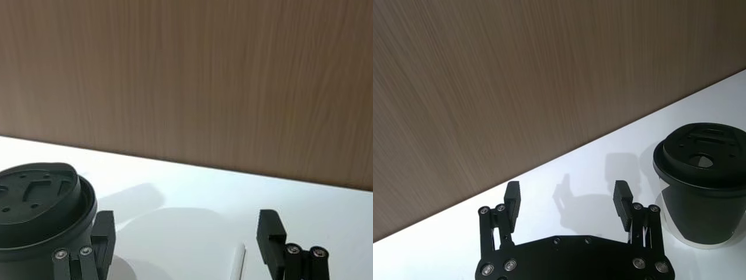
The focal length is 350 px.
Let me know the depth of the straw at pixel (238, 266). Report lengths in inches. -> 12.2 inches
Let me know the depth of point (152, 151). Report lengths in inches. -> 18.9 inches
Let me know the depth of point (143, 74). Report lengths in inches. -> 17.0 inches
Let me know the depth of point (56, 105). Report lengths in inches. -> 19.2 inches
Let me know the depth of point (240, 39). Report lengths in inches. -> 15.1 inches
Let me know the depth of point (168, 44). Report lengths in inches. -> 16.0 inches
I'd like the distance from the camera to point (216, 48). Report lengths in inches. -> 15.5 inches
